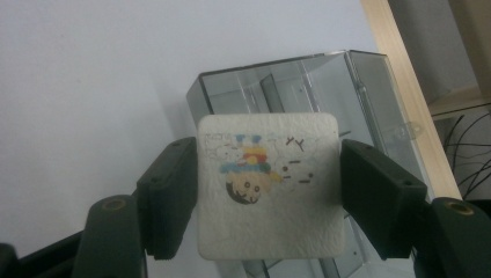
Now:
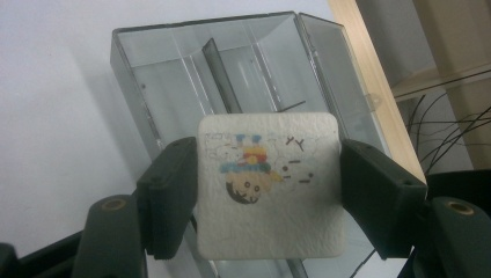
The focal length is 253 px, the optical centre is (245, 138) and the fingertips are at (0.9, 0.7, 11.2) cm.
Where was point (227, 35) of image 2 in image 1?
[284, 70]
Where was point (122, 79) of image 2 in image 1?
[195, 108]
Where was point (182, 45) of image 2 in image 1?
[243, 80]
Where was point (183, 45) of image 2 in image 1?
[244, 80]
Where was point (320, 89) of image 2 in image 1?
[365, 120]
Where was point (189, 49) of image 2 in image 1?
[248, 82]
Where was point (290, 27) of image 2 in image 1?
[340, 62]
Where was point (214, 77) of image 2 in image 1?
[268, 104]
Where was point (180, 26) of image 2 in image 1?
[249, 68]
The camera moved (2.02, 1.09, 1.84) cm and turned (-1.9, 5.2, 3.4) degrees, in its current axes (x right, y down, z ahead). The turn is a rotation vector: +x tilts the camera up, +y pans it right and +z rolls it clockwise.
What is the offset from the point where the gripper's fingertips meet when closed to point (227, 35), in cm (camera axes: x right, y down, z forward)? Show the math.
Same point in image 1: (284, 70)
Lens distortion: small
Corrected for the turn = (284, 70) rotated by (1.9, -5.2, -3.4) degrees = (257, 60)
Parallax in x = 257 - 227 = 30 px
Pixels from centre = 257 - 245 = 12 px
Depth = (focal length * move right - pixels from centre * move ahead) / parallax = (253 * 2.02 - 12 * 1.84) / 30 = (511.06 - 22.08) / 30 = 488.98 / 30 = 16.3 cm
Right of the camera = (x - centre x) * depth / focal length = (227 - 245) * 16.3 / 253 = -1.2 cm
Down from the camera = (y - centre y) * depth / focal length = (35 - 138) * 16.3 / 253 = -6.6 cm
Offset = (right, down, depth) - fingertips = (-1.2, -6.6, 16.3) - (0.9, 0.7, 11.2) = (-2.1, -7.3, 5.1) cm
Between the fingers? no
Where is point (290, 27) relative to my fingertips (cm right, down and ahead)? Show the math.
Same point in image 1: (340, 62)
Lens distortion: small
Corrected for the turn = (340, 62) rotated by (1.9, -5.2, -3.4) degrees = (311, 50)
Parallax in y = 50 - 27 = 23 px
Pixels from centre = 50 - 138 = -88 px
Depth = (focal length * move down - pixels from centre * move ahead) / parallax = (253 * 1.09 - (-88) * 1.84) / 23 = (275.77 - (-161.92)) / 23 = 437.69 / 23 = 19.0 cm
Right of the camera = (x - centre x) * depth / focal length = (290 - 245) * 19.0 / 253 = 3.4 cm
Down from the camera = (y - centre y) * depth / focal length = (27 - 138) * 19.0 / 253 = -8.3 cm
Offset = (right, down, depth) - fingertips = (3.4, -8.3, 19.0) - (0.9, 0.7, 11.2) = (2.5, -9.0, 7.8) cm
Between the fingers? no
